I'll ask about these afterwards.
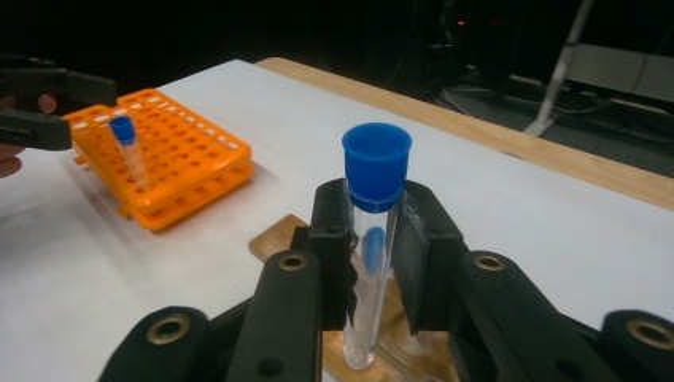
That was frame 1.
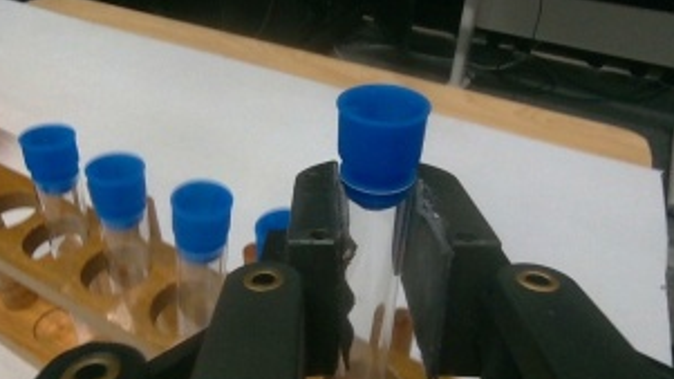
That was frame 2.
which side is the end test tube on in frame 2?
left
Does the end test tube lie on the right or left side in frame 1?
left
